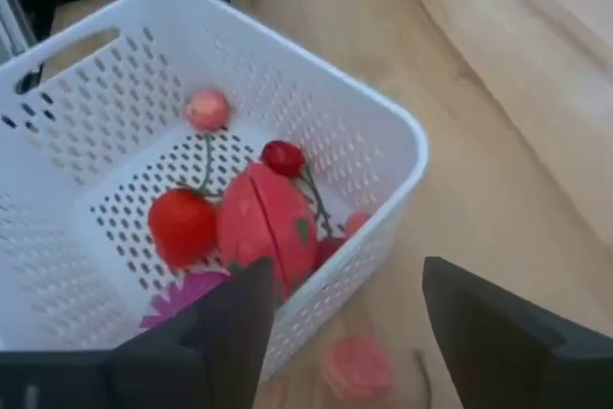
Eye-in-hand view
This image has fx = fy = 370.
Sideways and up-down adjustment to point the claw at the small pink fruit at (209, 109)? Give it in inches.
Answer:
left 3.3, up 1.1
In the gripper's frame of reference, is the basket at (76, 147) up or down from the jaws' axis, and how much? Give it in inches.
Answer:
up 0.4
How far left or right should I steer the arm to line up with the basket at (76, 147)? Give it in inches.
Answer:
left 6.2
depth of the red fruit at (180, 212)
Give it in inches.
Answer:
7.3
